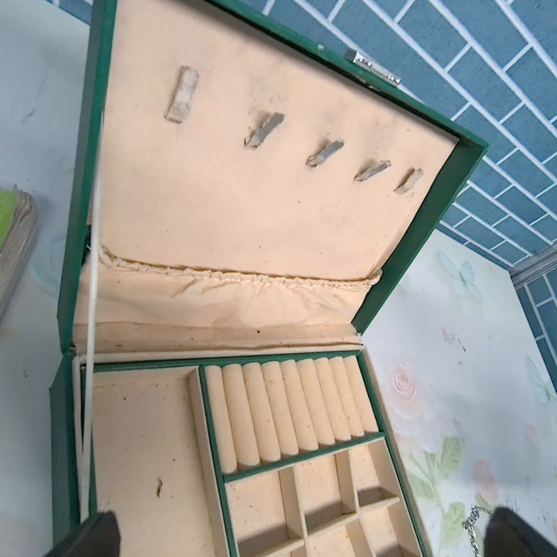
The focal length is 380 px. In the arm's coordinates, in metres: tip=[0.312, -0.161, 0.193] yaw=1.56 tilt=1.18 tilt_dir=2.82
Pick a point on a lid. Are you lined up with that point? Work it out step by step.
Lid: pixel (276, 167)
Where the gripper would land if lowered vertically: (107, 554)
Offset right in the image ≈ 0.005 m
Offset up in the image ≈ 0.161 m
Image right, in the arm's axes = (cos(yaw), sin(yaw)) = (cos(1.56), sin(1.56)) = (0.011, 1.000)
Image up, in the arm's axes = (-sin(yaw), cos(yaw)) = (-1.000, 0.011)
Move = offset right · image right + offset up · image up = 0.005 · (0.011, 1.000) + 0.161 · (-1.000, 0.011) = (-0.161, 0.007) m
New position = tip + move = (0.312, -0.161) + (-0.161, 0.007) = (0.151, -0.154) m
Distance to move = √((-0.161)² + 0.007²) = 0.161 m
Lined up (within 0.02 m)? 0.161 ≥ 0.02, so no
